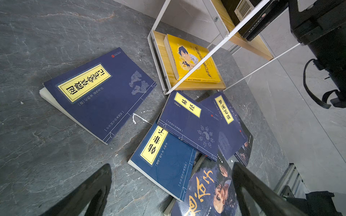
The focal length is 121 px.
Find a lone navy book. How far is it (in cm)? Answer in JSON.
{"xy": [104, 104], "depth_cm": 23.8}
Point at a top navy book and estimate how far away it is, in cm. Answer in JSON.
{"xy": [189, 127], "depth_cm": 32.3}
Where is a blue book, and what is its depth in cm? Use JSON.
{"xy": [168, 168], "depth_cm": 24.9}
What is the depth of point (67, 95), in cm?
19.9
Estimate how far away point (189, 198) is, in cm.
24.9
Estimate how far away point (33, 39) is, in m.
0.23
